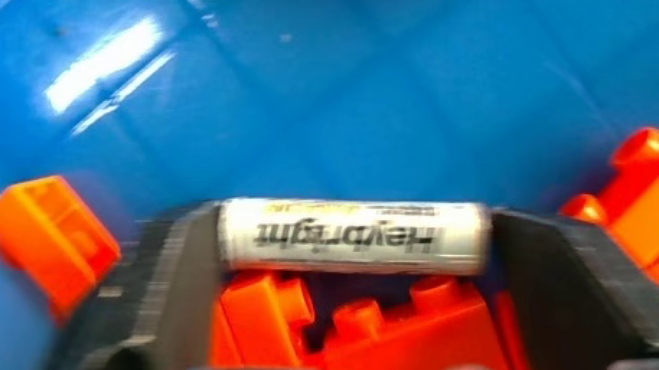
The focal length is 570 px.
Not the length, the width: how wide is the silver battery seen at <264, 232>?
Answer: 1.3 cm
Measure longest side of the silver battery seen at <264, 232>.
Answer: 4.9 cm
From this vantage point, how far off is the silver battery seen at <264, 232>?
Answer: 10.4 cm
